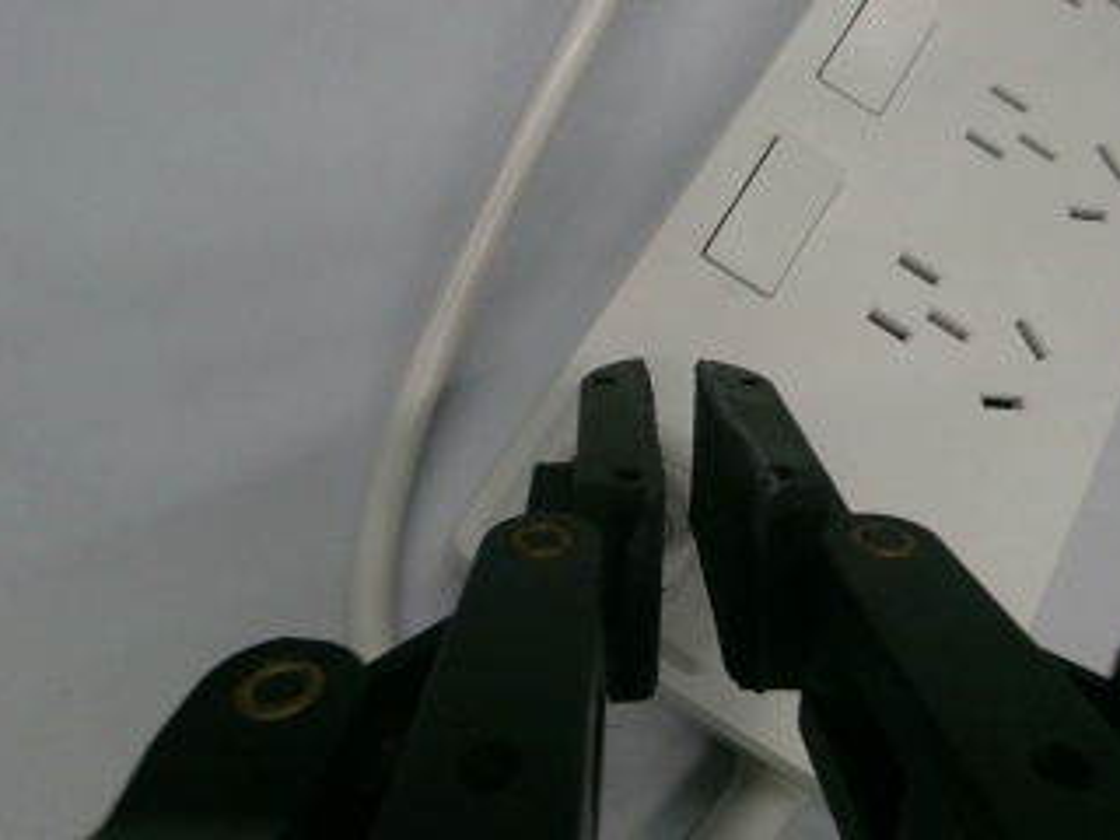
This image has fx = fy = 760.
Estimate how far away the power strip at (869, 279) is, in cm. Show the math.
True span ≈ 8.3 cm
Edge pixels: (705, 166), (1100, 438)
Span in pixels = √((1100 − 705)² + (438 − 166)²) = 480 px
Distance from the camera = focal length × true span / span in pixels = 760 × 8.3 / 480 = 13.1 cm
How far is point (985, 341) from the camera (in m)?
0.131
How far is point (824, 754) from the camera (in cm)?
7.0
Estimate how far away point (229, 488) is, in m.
0.129
